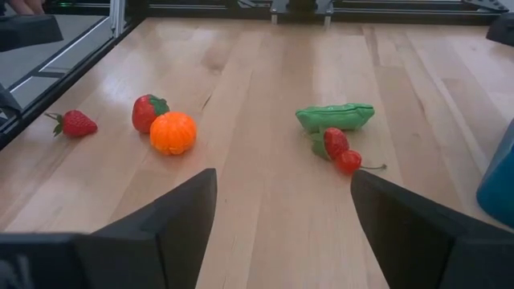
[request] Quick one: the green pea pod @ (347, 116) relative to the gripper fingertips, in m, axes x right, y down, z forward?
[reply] [0.095, -0.050, 0.196]
